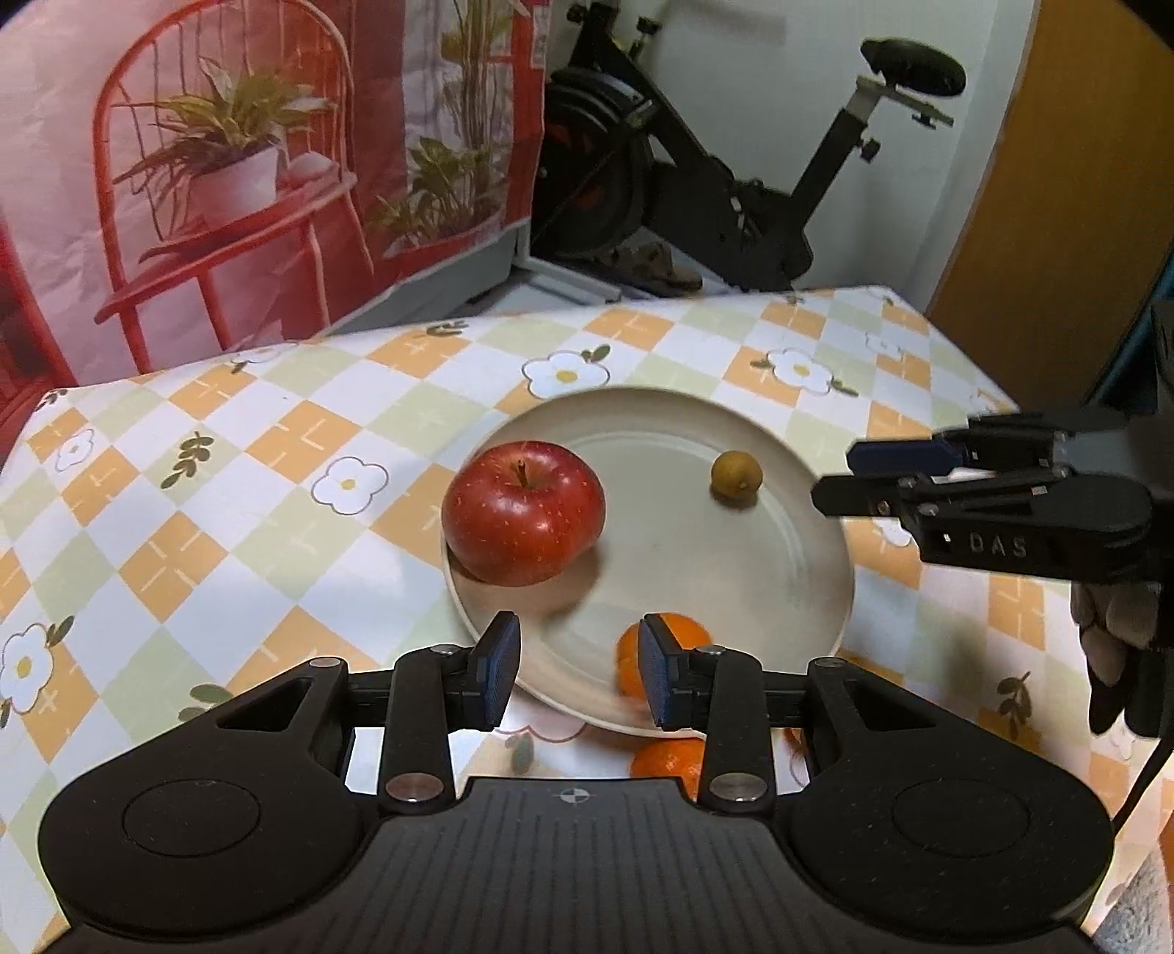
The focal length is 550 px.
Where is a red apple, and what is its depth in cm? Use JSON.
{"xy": [523, 508], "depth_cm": 21.1}
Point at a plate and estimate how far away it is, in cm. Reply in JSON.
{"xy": [764, 574], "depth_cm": 26.8}
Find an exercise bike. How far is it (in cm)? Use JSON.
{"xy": [601, 183], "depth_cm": 114.5}
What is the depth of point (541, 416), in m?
0.297
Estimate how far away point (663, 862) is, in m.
0.047
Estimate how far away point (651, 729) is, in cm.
19.2
